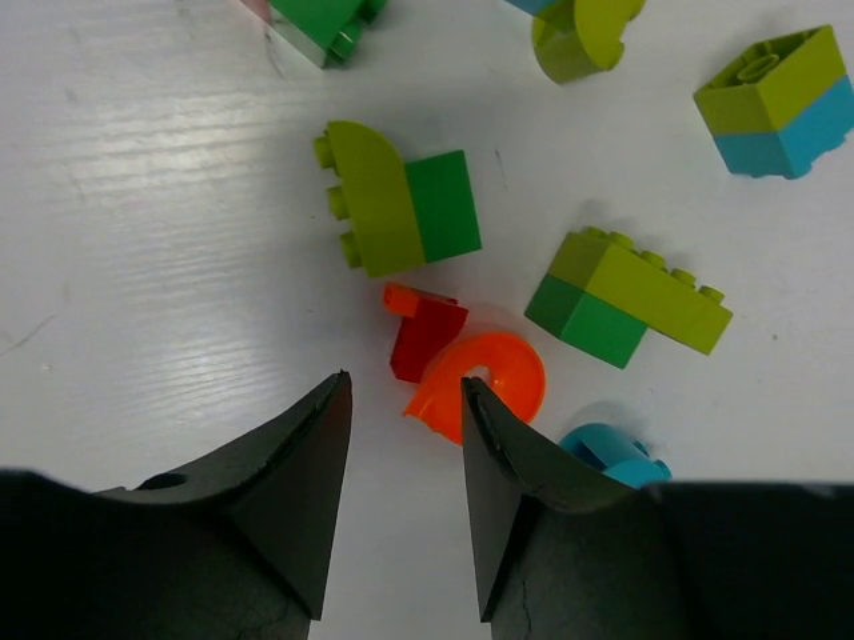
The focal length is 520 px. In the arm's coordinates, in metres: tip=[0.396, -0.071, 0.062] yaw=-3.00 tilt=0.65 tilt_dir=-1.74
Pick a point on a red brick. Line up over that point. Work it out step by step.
Red brick: pixel (424, 335)
Going straight down, the gripper lands at: (378, 332)
Gap right in the picture ≈ 0.014 m
Gap up in the picture ≈ 0.002 m
Picture right, in the arm's axes = (cos(yaw), sin(yaw)) = (cos(-3.00), sin(-3.00)) = (-0.990, -0.141)
Picture up, in the arm's axes = (-sin(yaw), cos(yaw)) = (0.141, -0.990)
Move = gap right * picture right + gap up * picture up = 0.014 * (-0.990, -0.141) + 0.002 * (0.141, -0.990) = (-0.014, -0.004) m
Target = tip + move = (0.396, -0.071) + (-0.014, -0.004) = (0.382, -0.075) m
Distance to move = sqrt((-0.014)^2 + (-0.004)^2) = 0.015 m
Lined up before the move (within 0.02 m)? 0.015 < 0.02, so yes
